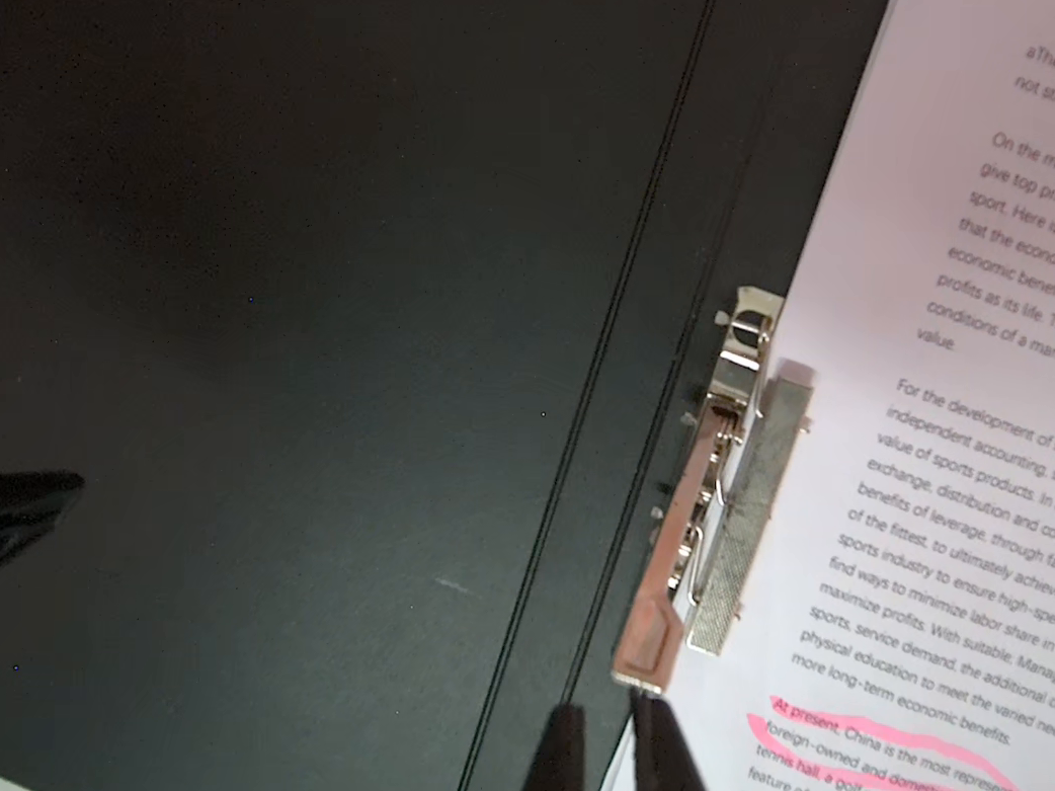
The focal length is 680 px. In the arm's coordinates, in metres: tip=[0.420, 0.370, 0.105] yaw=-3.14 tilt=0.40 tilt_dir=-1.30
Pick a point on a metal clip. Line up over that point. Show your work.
Metal clip: pixel (709, 492)
Going straight down, the gripper lands at: (633, 520)
Offset right in the image ≈ 0.020 m
Offset up in the image ≈ 0.008 m
Image right, in the arm's axes = (cos(yaw), sin(yaw)) = (cos(-3.14), sin(-3.14)) = (-1.000, -0.002)
Image up, in the arm's axes = (-sin(yaw), cos(yaw)) = (0.002, -1.000)
Move = offset right × image right + offset up × image up = 0.020 × (-1.000, -0.002) + 0.008 × (0.002, -1.000) = (-0.020, -0.008) m
Goal = tip + move = (0.420, 0.370) + (-0.020, -0.008) = (0.400, 0.362) m
Distance to move = √((-0.020)² + (-0.008)²) = 0.022 m
Already lined up (within 0.02 m)? 0.022 ≥ 0.02, so no
